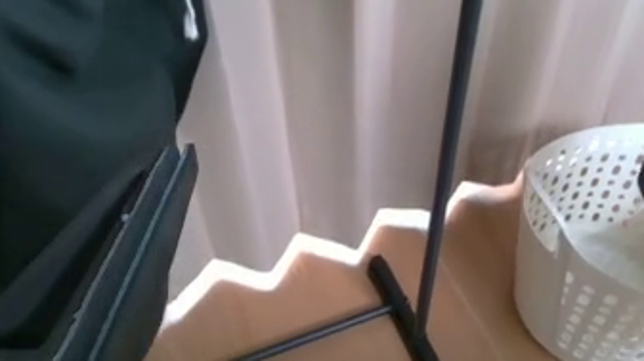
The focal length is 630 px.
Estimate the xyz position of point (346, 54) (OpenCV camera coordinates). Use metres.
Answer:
(0.040, -0.199, 0.984)

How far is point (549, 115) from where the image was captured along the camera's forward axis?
131.2 cm

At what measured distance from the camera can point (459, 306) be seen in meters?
1.24

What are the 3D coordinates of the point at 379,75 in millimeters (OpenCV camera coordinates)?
(103, -188, 1112)

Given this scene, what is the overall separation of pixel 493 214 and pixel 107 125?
1131 mm

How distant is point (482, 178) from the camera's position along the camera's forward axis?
141.5cm

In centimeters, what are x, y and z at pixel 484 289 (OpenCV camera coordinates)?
(33.5, 22.4, 126.6)

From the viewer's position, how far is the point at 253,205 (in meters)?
1.12

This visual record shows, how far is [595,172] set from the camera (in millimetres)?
1189

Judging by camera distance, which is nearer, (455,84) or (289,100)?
(455,84)

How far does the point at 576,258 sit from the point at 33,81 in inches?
31.06

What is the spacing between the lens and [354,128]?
110.0 centimetres

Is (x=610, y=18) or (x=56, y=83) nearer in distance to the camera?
(x=56, y=83)

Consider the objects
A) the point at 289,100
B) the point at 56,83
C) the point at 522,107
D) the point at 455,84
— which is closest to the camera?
the point at 56,83

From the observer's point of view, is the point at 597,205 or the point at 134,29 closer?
the point at 134,29

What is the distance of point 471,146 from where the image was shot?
4.356ft

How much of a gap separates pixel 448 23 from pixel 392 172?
0.38m

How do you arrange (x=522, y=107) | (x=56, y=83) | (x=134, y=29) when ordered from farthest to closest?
(x=522, y=107) > (x=134, y=29) > (x=56, y=83)

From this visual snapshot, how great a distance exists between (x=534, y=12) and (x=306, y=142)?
0.47 meters

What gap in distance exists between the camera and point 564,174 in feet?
3.83

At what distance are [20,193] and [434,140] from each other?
3.187 ft

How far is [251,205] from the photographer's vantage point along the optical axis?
112.2 centimetres

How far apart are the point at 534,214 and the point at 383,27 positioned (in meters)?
0.40
